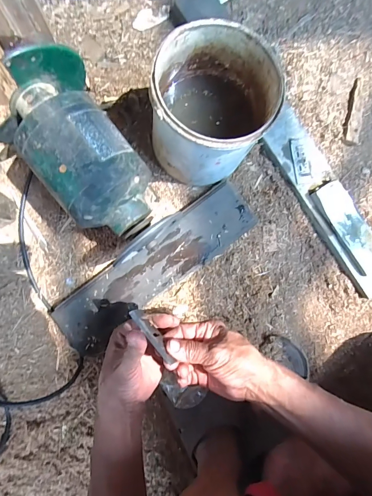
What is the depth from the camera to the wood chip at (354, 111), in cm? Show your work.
Opposite edges: (358, 77), (350, 145)
Real span parallel to the image plane ≈ 13.8 cm
Span in pixels = √((358 − 350)² + (145 − 77)²) = 68 px
Focal length ≈ 310 px
Depth = focal length × real span ÷ span in pixels = 310 × 13.8 ÷ 68 = 62.9 cm
